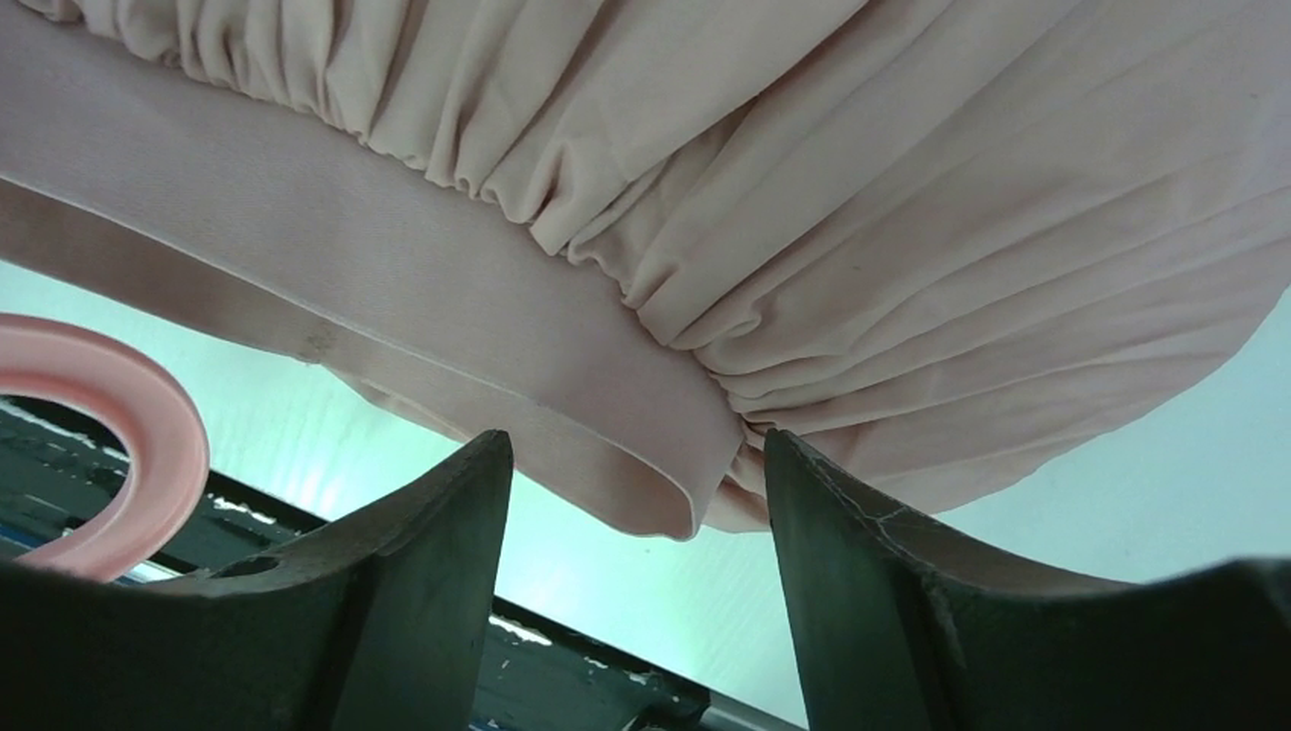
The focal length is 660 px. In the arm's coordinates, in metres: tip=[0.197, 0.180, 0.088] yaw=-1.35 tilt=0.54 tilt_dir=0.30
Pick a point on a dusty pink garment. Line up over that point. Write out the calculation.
Dusty pink garment: pixel (926, 206)
Spot straight below the gripper: (637, 423)
Gap right in the picture ≈ 0.075 m
Gap up in the picture ≈ 0.047 m
Picture right, in the arm's axes = (cos(yaw), sin(yaw)) = (cos(-1.35), sin(-1.35)) = (0.219, -0.976)
Picture up, in the arm's axes = (-sin(yaw), cos(yaw)) = (0.976, 0.219)
Move = gap right * picture right + gap up * picture up = 0.075 * (0.219, -0.976) + 0.047 * (0.976, 0.219) = (0.062, -0.063) m
Goal = tip + move = (0.197, 0.180) + (0.062, -0.063) = (0.259, 0.117) m
Length of the move = sqrt(0.062^2 + (-0.063)^2) = 0.088 m
Lined up to begin with (within 0.02 m)? 0.088 >= 0.02, so no
